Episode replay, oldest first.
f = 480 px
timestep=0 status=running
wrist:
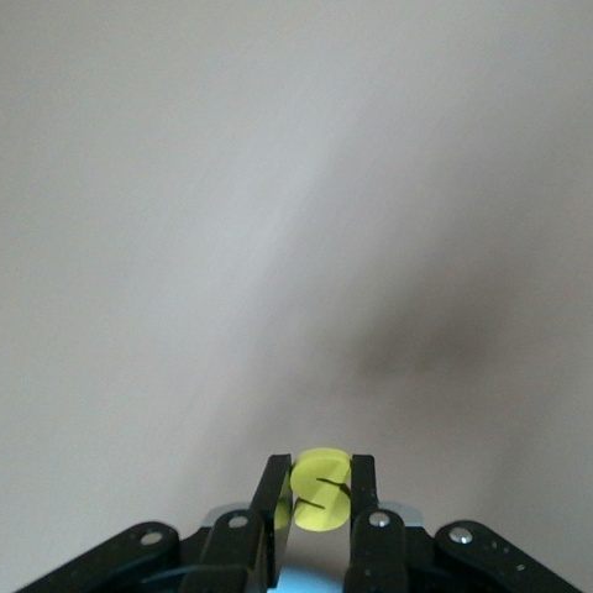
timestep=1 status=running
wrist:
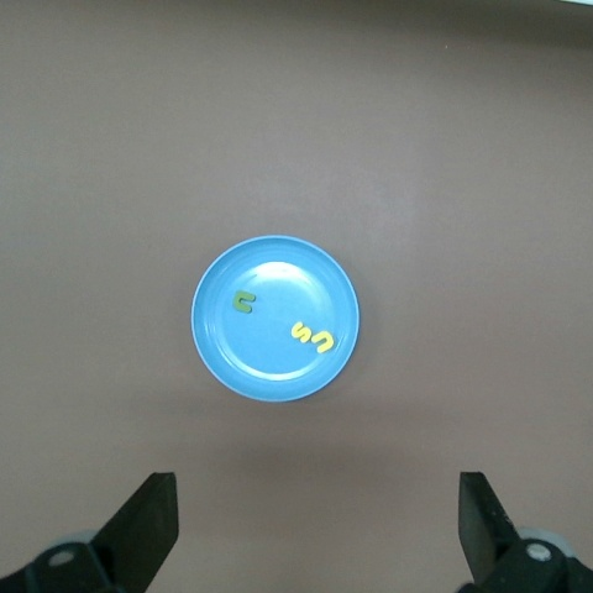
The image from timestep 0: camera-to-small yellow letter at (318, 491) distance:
14.2 centimetres
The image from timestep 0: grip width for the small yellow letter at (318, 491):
1.7 centimetres
